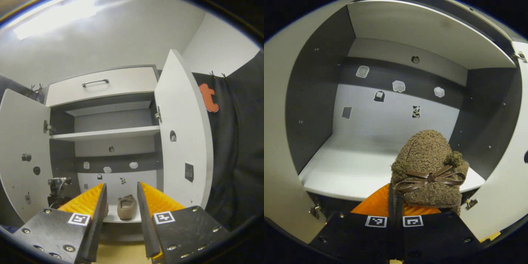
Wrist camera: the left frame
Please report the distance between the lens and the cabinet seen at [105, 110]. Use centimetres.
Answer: About 66.3 centimetres.
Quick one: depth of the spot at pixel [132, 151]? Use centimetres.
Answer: About 70.9 centimetres.
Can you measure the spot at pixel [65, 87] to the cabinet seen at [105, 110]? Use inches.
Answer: About 10.9 inches.
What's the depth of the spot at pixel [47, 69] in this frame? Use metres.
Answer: About 1.453 metres.
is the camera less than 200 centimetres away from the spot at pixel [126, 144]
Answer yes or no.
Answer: Yes.
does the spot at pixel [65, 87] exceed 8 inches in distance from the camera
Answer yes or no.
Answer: Yes.
